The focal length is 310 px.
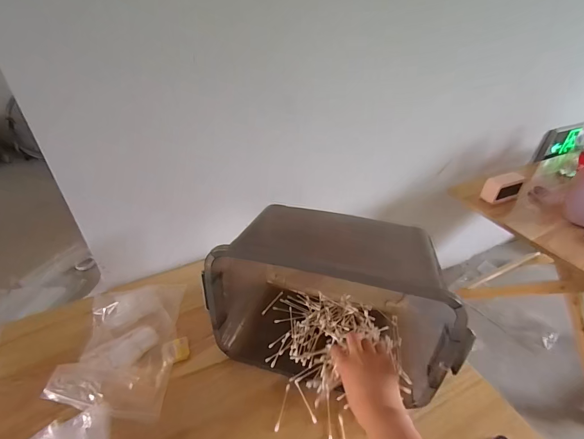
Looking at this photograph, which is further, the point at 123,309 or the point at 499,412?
the point at 123,309

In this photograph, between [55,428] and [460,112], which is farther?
[460,112]

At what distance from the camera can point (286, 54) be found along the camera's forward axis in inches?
31.51

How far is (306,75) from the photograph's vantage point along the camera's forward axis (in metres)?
0.836

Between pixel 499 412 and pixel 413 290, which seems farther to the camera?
pixel 499 412

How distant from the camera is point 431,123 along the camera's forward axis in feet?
3.238

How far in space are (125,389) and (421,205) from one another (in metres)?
0.979

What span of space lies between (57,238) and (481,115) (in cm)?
190.9

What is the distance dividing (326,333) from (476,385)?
10.40 inches

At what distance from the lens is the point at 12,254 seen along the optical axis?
1.350 meters

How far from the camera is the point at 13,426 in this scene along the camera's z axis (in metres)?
0.505

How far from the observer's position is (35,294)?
1.389 m

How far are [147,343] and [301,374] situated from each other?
28.7 cm

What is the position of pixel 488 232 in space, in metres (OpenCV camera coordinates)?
(1.011, 0.066, 1.601)

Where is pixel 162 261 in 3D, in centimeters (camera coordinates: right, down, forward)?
(-30.4, 10.0, 73.2)

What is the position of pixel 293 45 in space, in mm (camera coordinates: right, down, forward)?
(5, -444, 797)

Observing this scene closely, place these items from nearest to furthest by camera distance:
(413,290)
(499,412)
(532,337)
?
(413,290) < (499,412) < (532,337)

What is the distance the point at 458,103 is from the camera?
3.224 ft

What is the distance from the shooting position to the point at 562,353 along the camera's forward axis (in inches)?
44.92

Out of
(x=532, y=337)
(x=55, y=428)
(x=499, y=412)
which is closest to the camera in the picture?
(x=55, y=428)

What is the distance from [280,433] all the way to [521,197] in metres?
1.051

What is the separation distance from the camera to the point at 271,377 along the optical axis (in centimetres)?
54.0

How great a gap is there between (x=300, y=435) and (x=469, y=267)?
4.305ft
